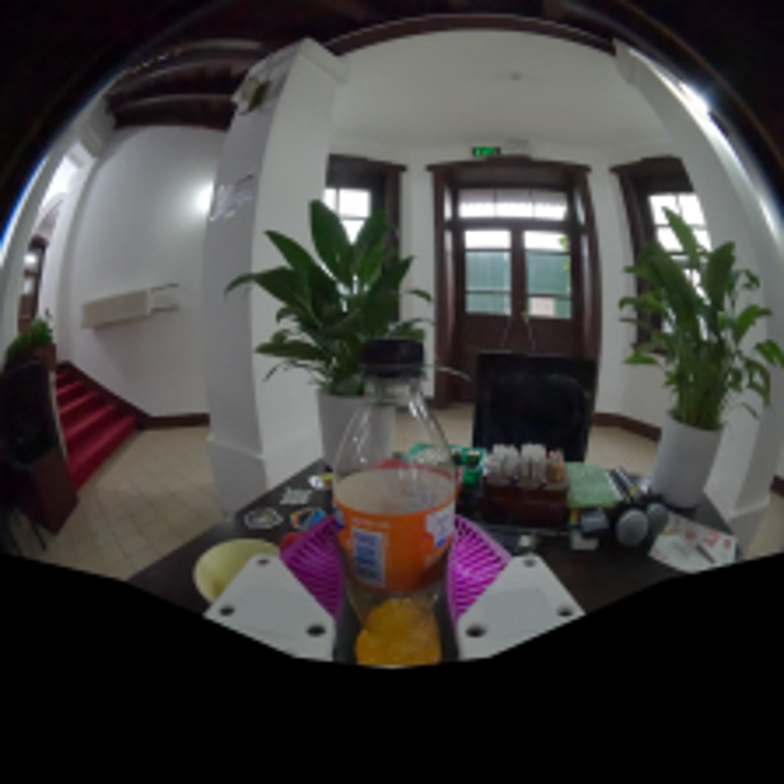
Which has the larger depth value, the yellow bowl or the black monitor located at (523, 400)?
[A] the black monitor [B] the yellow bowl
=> A
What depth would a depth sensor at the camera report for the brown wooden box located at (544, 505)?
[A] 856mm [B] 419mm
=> B
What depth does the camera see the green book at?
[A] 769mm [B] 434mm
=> B
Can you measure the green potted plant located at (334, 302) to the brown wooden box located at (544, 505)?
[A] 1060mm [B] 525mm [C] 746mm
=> B
